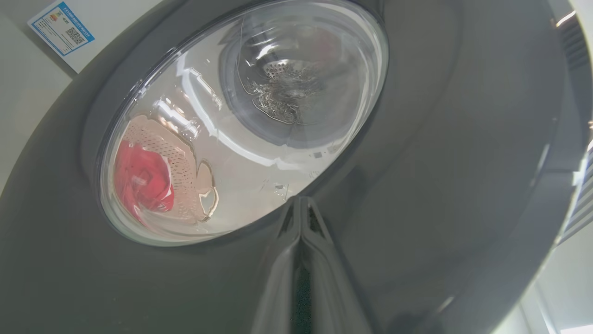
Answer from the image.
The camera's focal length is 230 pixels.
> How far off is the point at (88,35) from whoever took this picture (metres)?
0.331 m.
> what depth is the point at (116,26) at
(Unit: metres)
0.325 m.
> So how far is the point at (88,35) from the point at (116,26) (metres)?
0.054 m.
